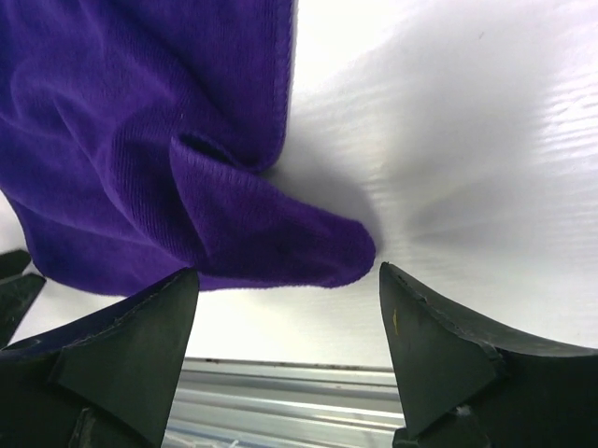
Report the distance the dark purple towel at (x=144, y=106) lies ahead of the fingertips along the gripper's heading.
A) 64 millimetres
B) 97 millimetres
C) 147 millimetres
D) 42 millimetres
A
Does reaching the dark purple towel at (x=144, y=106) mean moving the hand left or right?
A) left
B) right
A
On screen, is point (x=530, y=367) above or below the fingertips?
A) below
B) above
A
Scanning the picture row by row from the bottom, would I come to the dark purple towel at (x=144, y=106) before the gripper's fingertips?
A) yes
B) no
B
